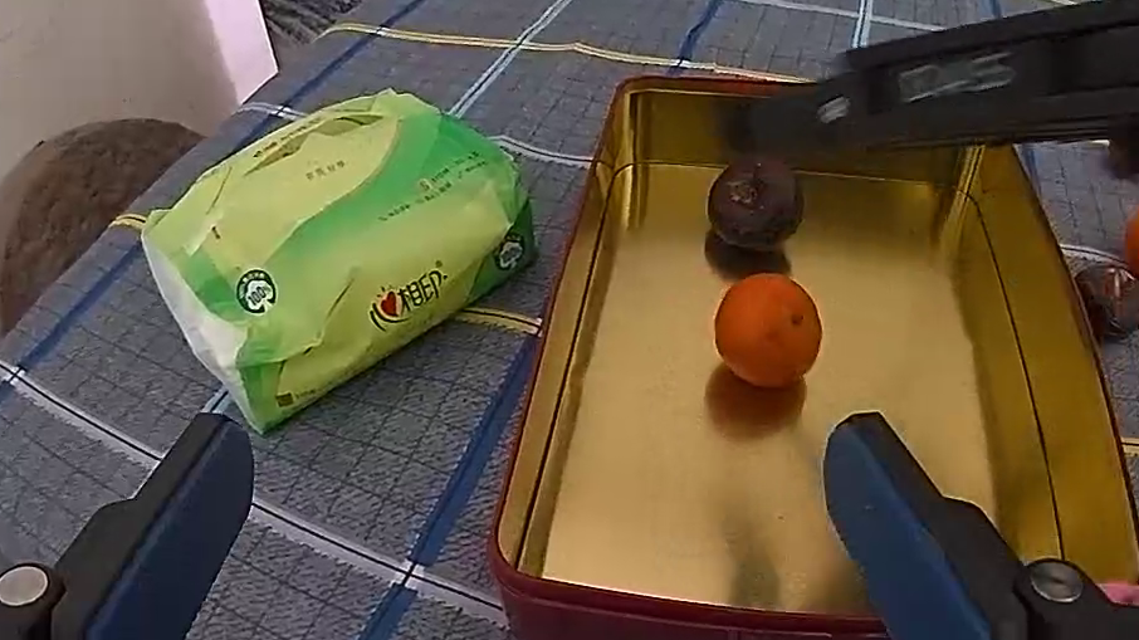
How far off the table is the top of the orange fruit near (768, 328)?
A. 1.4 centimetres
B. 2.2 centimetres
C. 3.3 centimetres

C. 3.3 centimetres

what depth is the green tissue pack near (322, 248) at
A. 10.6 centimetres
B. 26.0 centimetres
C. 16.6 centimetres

B. 26.0 centimetres

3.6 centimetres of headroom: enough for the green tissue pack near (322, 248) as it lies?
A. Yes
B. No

B. No

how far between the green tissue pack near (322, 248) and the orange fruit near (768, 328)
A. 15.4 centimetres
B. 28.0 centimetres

A. 15.4 centimetres

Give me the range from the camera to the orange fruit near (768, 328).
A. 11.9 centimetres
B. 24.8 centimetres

B. 24.8 centimetres

